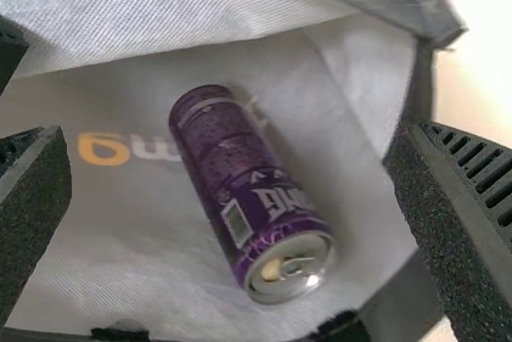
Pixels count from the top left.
Measured across, the can comes to 2.1 inches.
The camera is separated from the can by 9.4 inches.
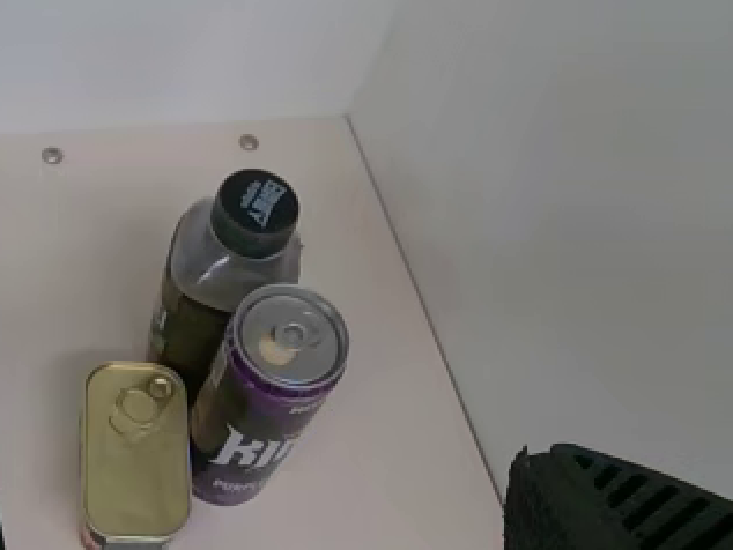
Measured across, the black cap comes to 1.5 inches.
The camera is separated from the can at pixel (285, 352) by 16.1 inches.
